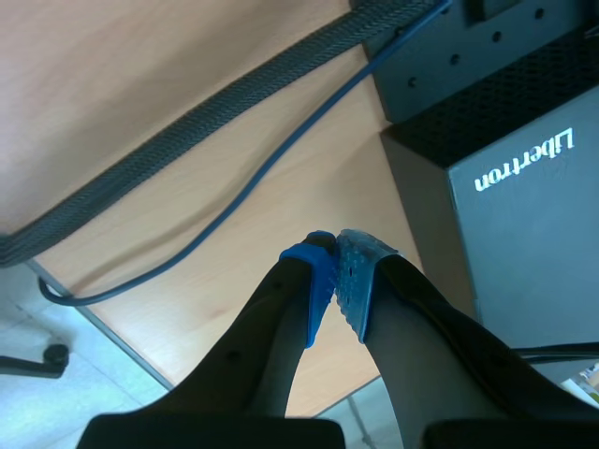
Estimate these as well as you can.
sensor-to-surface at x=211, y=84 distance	0.202 meters
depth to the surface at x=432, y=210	0.223 meters
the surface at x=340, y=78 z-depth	0.221 meters
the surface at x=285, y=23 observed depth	0.197 meters
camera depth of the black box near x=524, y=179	0.196 meters
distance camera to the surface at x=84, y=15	0.173 meters
